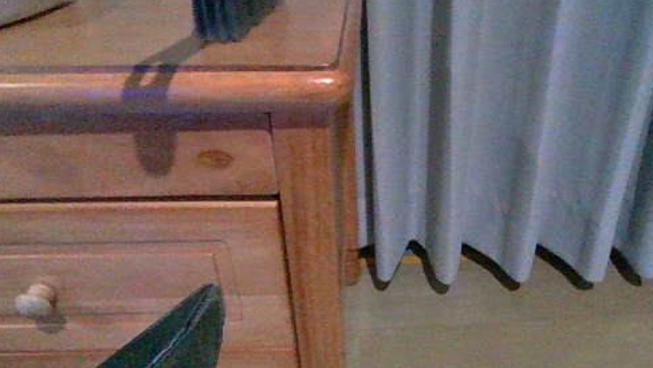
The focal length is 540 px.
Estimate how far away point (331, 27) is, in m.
0.416
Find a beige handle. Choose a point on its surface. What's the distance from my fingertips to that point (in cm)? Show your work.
Where the fingertips would meet: pixel (435, 304), depth ≈ 10.0 cm
Beige handle: pixel (36, 302), depth ≈ 40.5 cm
Ahead = object depth − fingertip depth = 40.5 − 10.0 = 30.5 cm
Right of the fingertips ≈ -28.1 cm
Down from the fingertips ≈ 6.8 cm
Straight-line distance = √(ahead² + right² + down²) = √(30.5² + (-28.1)² + 6.8²) = 42.0 cm
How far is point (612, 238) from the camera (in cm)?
88.4
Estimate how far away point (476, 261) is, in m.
1.028
